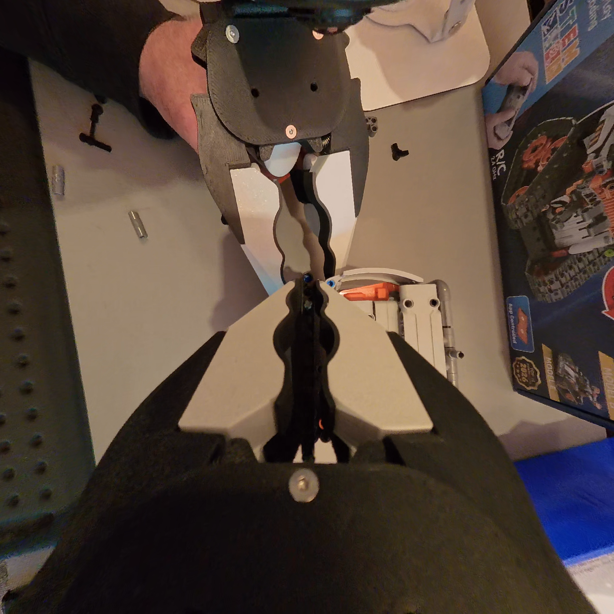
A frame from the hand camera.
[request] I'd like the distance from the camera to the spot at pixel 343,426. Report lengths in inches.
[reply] Around 2.8 in.
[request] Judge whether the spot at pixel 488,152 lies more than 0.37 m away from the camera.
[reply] no
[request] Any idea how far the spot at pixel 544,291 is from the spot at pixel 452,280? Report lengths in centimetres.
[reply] Looks like 7.0 cm.
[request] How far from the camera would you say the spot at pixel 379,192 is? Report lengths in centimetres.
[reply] Around 25.8 cm.
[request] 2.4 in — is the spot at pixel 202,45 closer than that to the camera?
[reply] no
